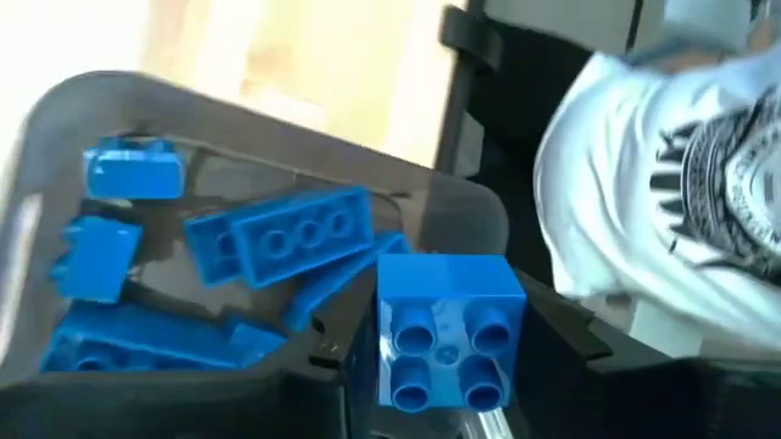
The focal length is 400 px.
the square blue block how wide
Measure in cm. Leave out the unit. 3.0
Which is farther out, the white printed bag or the square blue block? white printed bag
